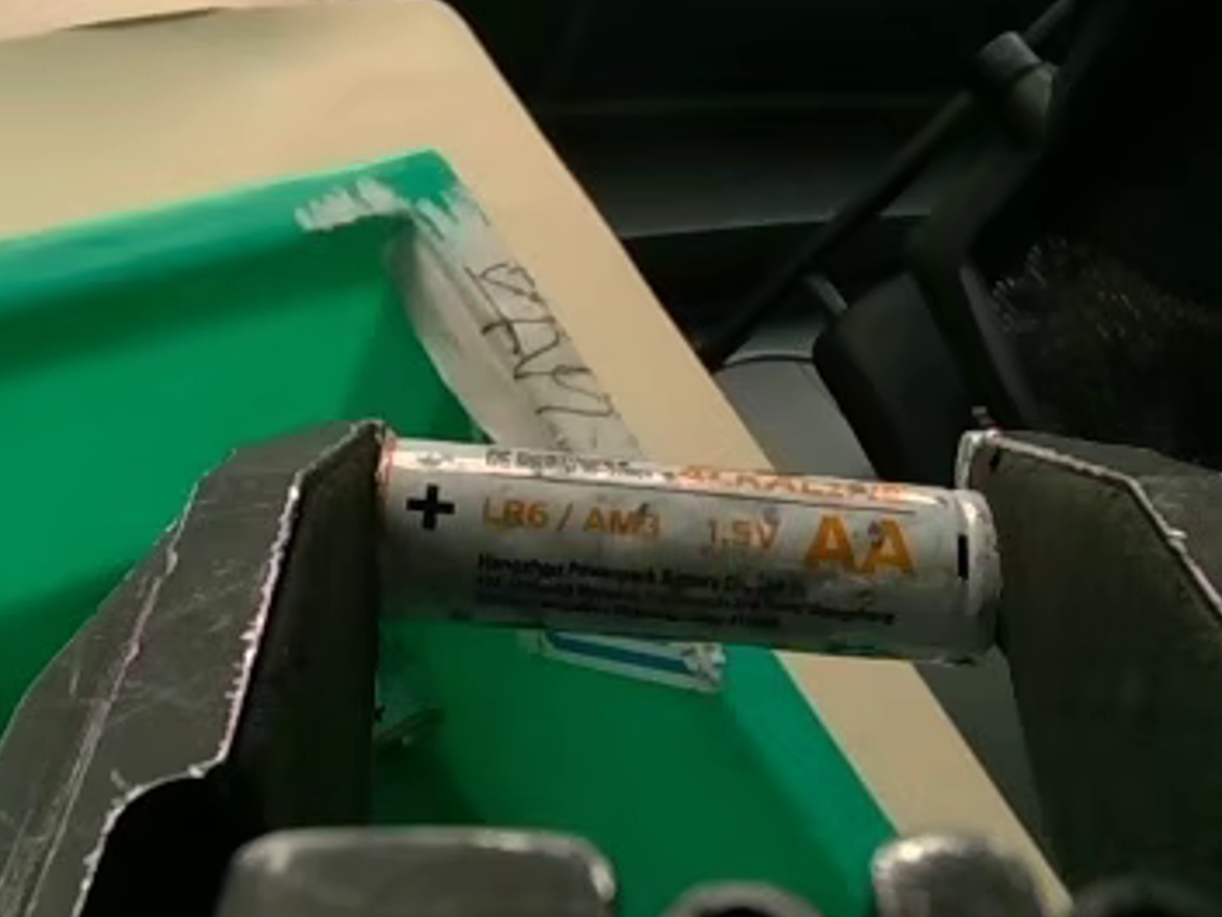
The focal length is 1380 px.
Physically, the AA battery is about 0.045 m in length.
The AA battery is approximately 0.013 m in width.
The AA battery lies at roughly 0.102 m from the camera.
